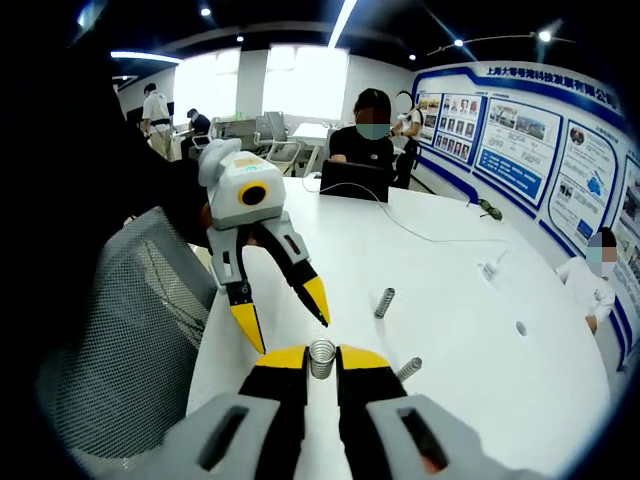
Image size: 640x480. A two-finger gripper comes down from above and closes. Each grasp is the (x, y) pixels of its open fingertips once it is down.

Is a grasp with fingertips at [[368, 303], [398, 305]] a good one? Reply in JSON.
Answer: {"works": true}

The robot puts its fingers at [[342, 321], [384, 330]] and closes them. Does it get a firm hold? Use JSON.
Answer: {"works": false, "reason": "misses"}

